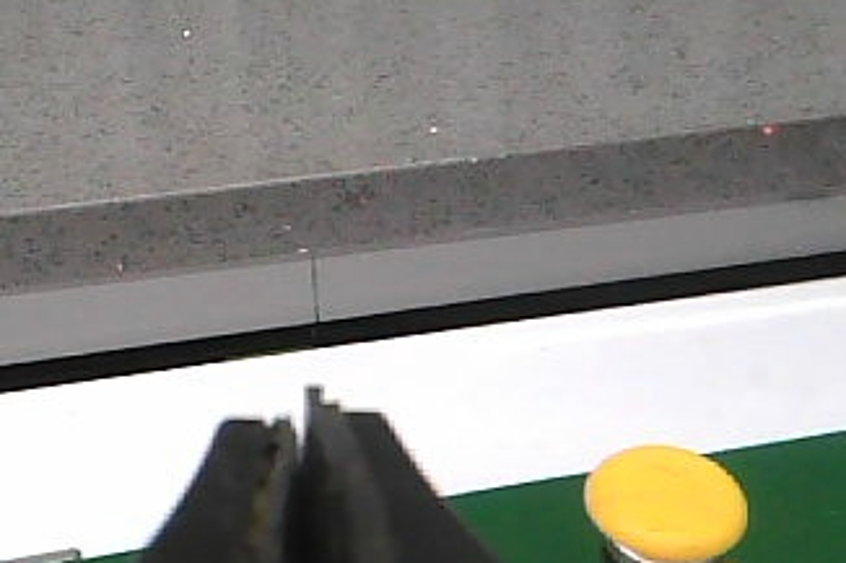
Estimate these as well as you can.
Turn this picture through a half turn: is the yellow button near (x=663, y=502) then on the left or right of it?
left
If the yellow button near (x=663, y=502) slid sideways at a constant speed, which way, left or right, would get it out of the photo later?
left
